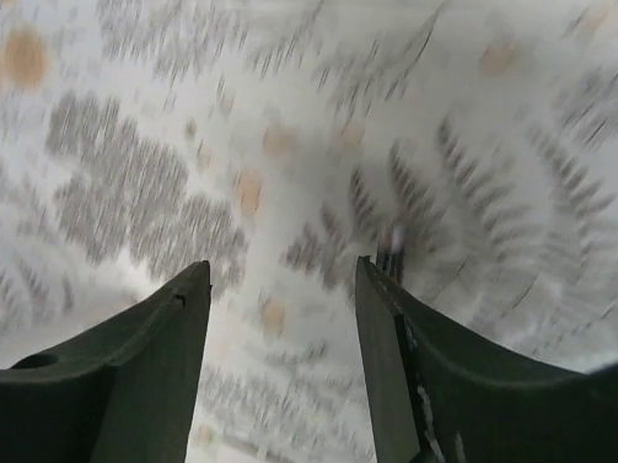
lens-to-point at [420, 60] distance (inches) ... 7
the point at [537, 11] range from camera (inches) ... 6
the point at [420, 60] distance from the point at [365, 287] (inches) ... 3
